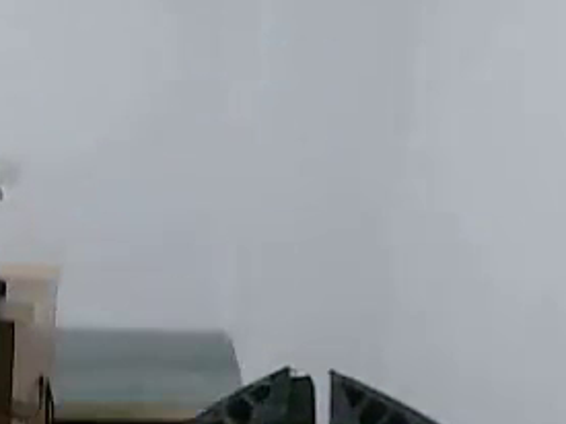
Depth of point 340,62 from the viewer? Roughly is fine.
~1.3 m
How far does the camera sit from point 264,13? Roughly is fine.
~1.5 m
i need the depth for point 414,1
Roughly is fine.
~1.2 m
